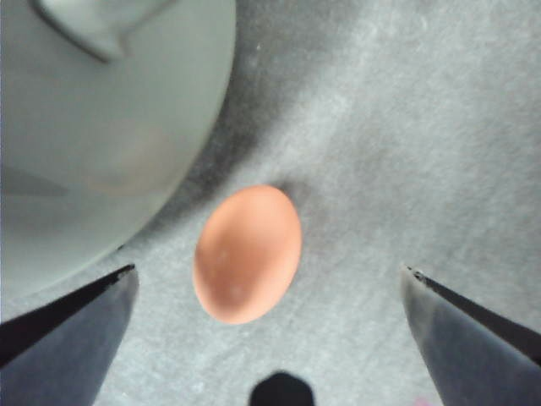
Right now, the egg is 1.9 centimetres from the gripper tips.
